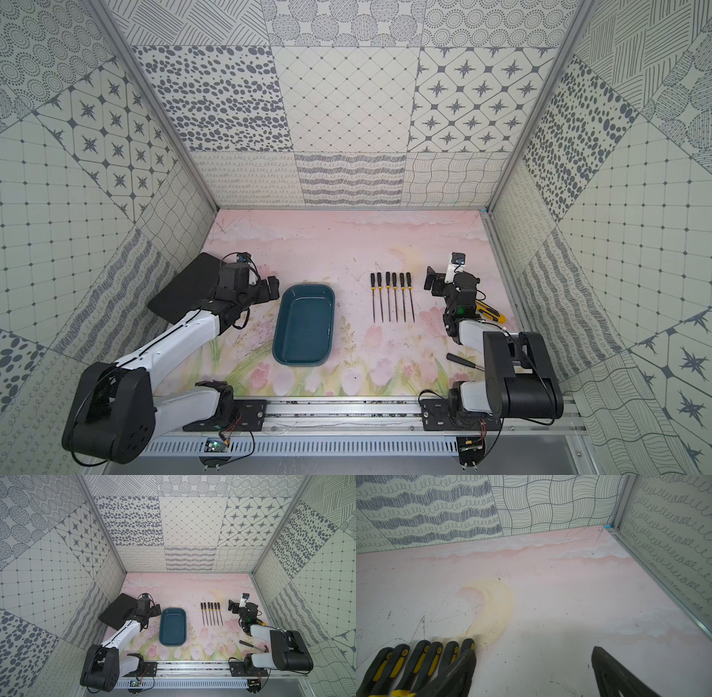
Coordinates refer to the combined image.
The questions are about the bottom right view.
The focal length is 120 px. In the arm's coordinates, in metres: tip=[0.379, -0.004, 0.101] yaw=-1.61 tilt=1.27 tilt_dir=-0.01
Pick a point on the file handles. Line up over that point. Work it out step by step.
File handles: pixel (420, 657)
Going straight down, the gripper lands at: (539, 681)
Error right in the image ≈ -0.169 m
Error up in the image ≈ 0.025 m
Image right, in the arm's axes = (cos(yaw), sin(yaw)) = (cos(-1.61), sin(-1.61)) = (-0.039, -0.999)
Image up, in the arm's axes = (-sin(yaw), cos(yaw)) = (0.999, -0.039)
Move = error right × image right + error up × image up = -0.169 × (-0.039, -0.999) + 0.025 × (0.999, -0.039) = (0.032, 0.168) m
New position = tip + move = (0.379, -0.004) + (0.032, 0.168) = (0.411, 0.164) m
Distance to move = √(0.032² + 0.168²) = 0.171 m
Lined up before moving (within 0.02 m)? 0.171 ≥ 0.02, so no
